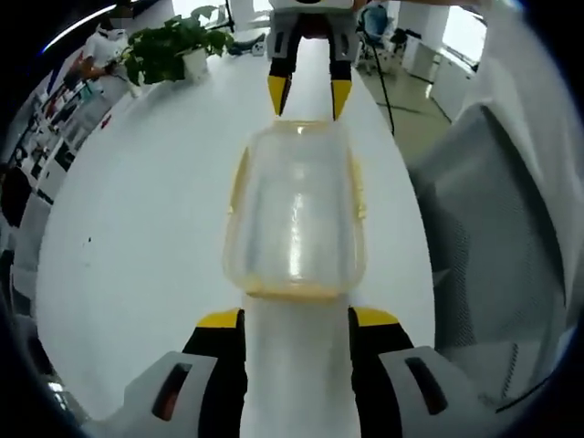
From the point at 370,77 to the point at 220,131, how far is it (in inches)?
112.70

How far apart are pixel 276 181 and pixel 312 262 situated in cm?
11.8

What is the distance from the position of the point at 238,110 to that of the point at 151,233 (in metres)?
0.283

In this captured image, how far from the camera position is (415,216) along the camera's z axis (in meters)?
0.231

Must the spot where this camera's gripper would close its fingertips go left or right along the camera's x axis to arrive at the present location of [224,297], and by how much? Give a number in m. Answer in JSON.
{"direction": "left", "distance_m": 0.077}

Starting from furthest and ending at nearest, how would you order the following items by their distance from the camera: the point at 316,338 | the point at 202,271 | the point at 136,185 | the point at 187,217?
the point at 136,185 → the point at 187,217 → the point at 202,271 → the point at 316,338

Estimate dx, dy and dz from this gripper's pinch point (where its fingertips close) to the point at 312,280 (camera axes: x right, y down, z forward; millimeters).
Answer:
(19, 14, 74)

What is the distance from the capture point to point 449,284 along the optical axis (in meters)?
0.191

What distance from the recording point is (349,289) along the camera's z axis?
194 mm

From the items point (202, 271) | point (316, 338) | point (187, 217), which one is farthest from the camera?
point (187, 217)

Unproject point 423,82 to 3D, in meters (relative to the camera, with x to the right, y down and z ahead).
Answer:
(2.287, -2.469, 2.248)

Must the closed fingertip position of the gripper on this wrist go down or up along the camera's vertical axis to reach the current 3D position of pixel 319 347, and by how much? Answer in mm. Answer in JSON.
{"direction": "down", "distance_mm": 81}

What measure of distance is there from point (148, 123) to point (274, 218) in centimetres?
47.6

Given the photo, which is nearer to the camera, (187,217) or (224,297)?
(224,297)

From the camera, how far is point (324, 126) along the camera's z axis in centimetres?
30.6

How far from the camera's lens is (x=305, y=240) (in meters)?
0.218

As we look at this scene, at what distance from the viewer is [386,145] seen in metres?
0.289

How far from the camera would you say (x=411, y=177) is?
270 millimetres

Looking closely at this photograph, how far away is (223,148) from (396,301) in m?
0.332

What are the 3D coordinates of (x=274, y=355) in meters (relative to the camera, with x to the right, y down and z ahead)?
(-0.023, 0.140, 0.163)

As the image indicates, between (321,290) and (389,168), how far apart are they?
206mm

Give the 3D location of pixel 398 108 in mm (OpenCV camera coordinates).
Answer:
(1161, -1276, 1726)

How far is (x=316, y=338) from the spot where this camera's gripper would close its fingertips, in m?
0.089

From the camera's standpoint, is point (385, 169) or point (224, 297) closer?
point (224, 297)

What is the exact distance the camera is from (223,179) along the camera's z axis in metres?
0.260

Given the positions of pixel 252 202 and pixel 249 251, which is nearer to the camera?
pixel 249 251

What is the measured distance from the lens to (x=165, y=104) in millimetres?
400
